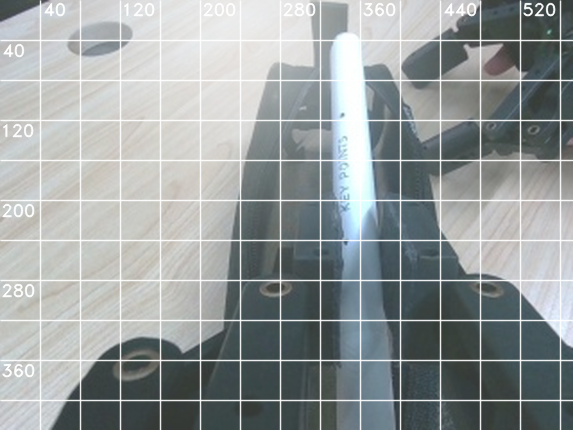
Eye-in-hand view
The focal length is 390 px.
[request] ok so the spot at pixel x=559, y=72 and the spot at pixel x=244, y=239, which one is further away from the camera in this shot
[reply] The spot at pixel x=559, y=72.
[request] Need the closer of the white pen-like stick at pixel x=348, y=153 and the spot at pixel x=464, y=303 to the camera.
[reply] The spot at pixel x=464, y=303.
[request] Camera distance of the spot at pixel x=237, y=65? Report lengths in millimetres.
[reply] 292 mm.
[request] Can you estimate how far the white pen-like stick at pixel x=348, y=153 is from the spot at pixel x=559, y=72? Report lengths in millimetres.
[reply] 118 mm.
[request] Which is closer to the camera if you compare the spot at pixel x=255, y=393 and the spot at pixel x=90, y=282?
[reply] The spot at pixel x=255, y=393.
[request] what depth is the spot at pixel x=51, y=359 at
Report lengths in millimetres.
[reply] 180 mm.
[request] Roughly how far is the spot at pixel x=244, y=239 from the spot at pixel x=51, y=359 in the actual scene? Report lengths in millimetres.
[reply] 127 mm.
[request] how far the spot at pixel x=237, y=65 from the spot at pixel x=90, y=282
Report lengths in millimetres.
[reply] 182 mm.
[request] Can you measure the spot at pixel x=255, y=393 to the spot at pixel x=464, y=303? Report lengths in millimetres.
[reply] 39 mm.
